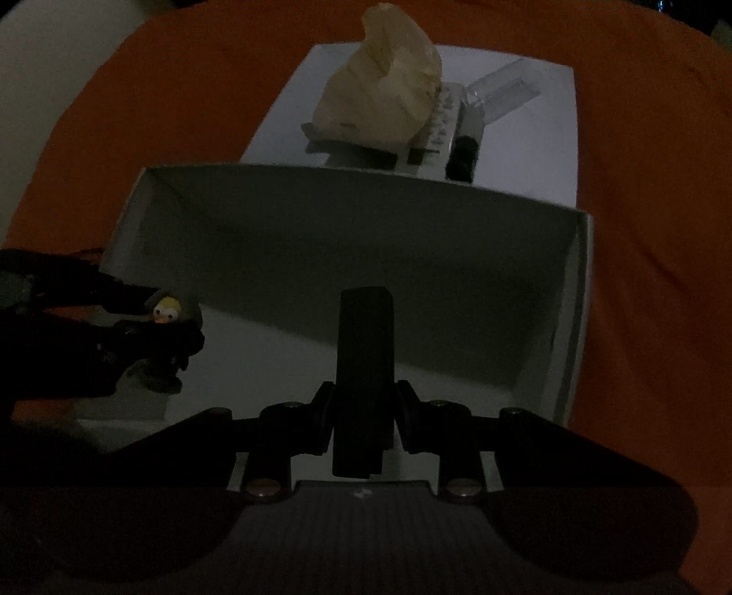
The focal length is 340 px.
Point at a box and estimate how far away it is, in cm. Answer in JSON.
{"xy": [578, 293], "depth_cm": 14.9}
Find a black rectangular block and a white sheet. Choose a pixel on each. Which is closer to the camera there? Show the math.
Black rectangular block: pixel (366, 348), depth ≈ 13.3 cm
White sheet: pixel (526, 137), depth ≈ 26.1 cm
Depths: 13.3 < 26.1
Closer: black rectangular block
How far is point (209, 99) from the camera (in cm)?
40.6
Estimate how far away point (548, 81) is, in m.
0.264
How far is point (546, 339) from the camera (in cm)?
19.7
